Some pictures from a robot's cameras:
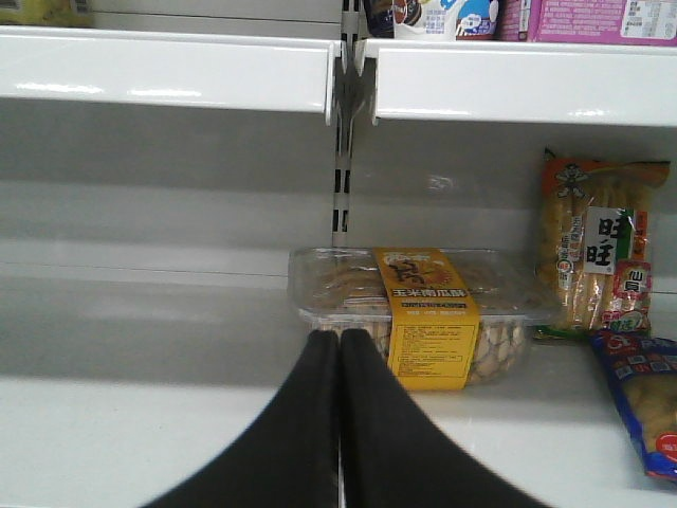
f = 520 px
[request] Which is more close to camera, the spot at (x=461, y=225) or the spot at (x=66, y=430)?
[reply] the spot at (x=66, y=430)
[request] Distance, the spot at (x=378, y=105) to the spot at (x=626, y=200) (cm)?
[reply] 44.7 cm
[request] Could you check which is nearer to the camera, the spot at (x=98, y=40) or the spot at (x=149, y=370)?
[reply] the spot at (x=98, y=40)
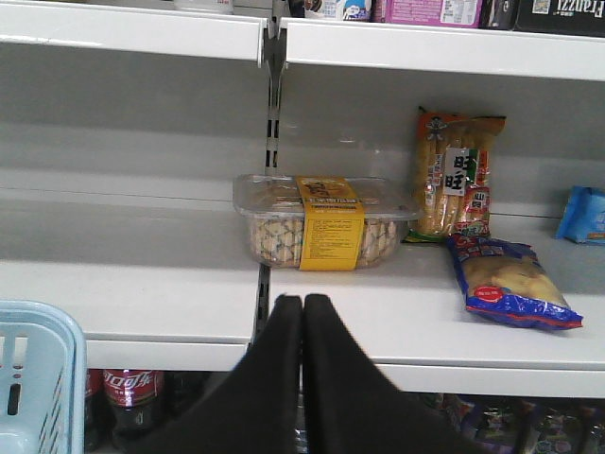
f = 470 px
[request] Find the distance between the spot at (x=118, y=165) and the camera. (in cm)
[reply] 75.5 cm
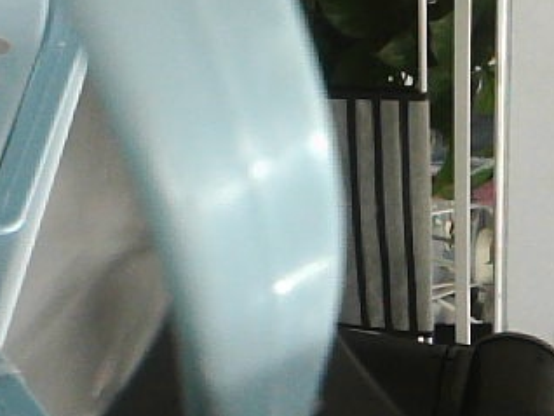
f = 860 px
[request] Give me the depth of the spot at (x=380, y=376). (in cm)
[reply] 52.3 cm
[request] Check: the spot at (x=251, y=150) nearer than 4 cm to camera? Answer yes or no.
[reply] no
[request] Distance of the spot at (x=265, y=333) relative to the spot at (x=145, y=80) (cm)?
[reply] 2.7 cm
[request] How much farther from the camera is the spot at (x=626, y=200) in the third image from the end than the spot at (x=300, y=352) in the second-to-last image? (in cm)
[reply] 46.0 cm
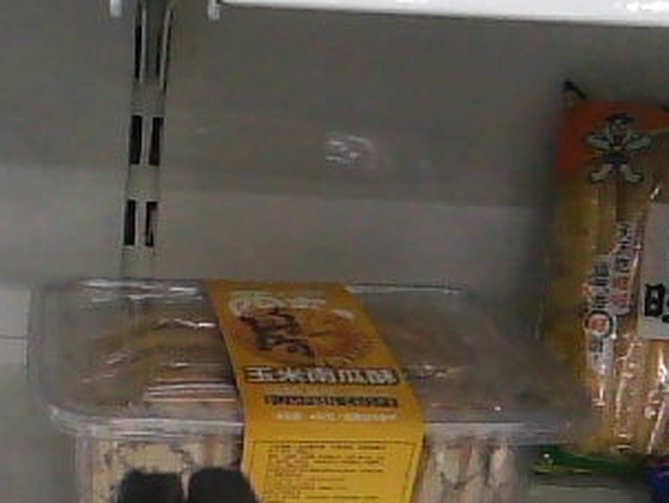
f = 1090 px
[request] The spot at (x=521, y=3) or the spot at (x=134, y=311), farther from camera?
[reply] the spot at (x=134, y=311)
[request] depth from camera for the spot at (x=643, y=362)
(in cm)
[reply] 59.3 cm
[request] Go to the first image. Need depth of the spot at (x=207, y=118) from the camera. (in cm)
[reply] 59.5 cm
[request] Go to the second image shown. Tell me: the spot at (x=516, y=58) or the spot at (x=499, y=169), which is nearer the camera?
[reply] the spot at (x=516, y=58)
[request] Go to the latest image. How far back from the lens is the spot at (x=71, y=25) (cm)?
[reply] 57.9 cm
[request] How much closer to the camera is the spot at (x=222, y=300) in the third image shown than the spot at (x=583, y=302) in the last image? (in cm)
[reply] 51.9 cm
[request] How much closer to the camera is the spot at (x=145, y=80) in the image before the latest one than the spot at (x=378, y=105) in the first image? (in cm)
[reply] 14.5 cm
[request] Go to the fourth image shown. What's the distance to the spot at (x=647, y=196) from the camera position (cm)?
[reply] 59.2 cm
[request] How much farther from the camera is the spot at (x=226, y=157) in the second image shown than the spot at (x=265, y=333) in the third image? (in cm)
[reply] 67.5 cm
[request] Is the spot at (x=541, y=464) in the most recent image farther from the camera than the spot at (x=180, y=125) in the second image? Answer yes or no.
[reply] no
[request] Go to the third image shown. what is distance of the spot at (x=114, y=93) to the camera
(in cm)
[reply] 6.6 cm
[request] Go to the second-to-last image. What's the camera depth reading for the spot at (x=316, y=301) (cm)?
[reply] 7.9 cm
